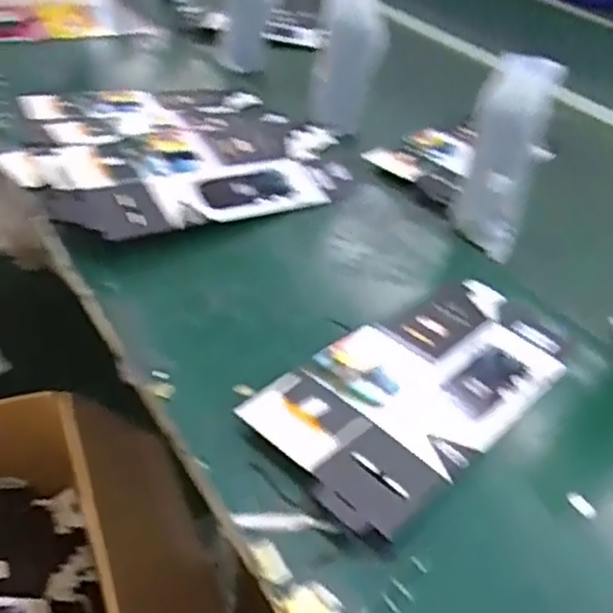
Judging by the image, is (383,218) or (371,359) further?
(383,218)

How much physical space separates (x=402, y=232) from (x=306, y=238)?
0.123 metres

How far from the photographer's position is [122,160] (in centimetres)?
76.6

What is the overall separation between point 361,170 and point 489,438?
473mm

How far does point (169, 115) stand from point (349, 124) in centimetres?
31.7

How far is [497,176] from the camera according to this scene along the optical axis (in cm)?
76.7

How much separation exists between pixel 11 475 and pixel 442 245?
0.677 m

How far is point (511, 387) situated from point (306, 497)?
0.222 meters

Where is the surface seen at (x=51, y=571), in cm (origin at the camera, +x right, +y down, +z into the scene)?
(-32.5, 33.7, 90.1)

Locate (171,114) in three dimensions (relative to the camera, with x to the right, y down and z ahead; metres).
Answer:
(-0.194, -0.276, 0.994)

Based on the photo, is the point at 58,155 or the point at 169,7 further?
the point at 169,7

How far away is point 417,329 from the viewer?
0.648 meters

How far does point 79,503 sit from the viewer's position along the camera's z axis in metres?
1.032

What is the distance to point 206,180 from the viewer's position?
77.8 centimetres

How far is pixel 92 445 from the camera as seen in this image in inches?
40.27

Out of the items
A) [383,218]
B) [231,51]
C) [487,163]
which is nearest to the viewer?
[487,163]

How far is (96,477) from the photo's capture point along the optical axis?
1.057 m

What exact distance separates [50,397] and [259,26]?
0.744 meters

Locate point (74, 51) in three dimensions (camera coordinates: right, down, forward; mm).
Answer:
(-423, -465, 1264)

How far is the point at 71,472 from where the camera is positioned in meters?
1.032

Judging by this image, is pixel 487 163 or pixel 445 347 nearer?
pixel 445 347

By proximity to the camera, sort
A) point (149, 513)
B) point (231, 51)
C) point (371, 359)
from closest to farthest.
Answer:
1. point (371, 359)
2. point (149, 513)
3. point (231, 51)

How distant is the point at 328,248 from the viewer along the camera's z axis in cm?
77.7
